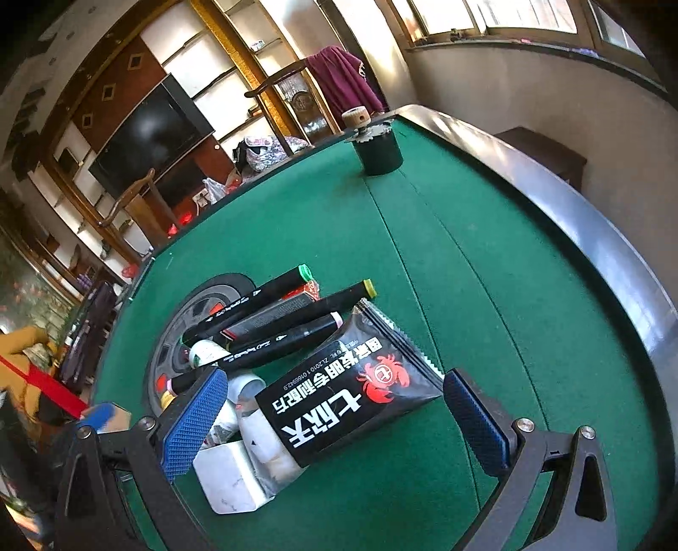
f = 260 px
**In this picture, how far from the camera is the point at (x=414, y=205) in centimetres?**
Approximately 24.8 cm

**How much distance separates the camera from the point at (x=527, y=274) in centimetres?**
Approximately 15.0 cm

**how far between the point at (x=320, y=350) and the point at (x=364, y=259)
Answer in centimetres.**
Approximately 12.0 cm

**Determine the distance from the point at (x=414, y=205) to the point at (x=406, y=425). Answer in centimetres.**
Approximately 20.6 cm

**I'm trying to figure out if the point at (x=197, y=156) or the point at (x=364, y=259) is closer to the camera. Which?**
The point at (x=364, y=259)

